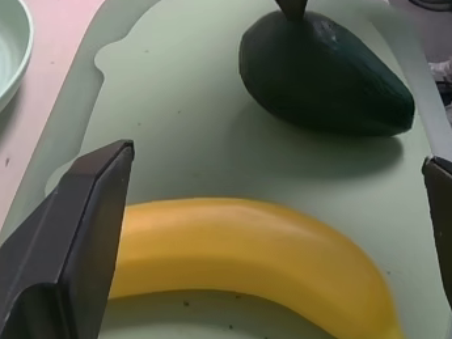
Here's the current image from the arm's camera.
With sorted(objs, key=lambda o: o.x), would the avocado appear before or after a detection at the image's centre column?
After

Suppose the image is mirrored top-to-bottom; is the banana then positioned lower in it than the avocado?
No

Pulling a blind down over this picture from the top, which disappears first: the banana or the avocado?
The avocado

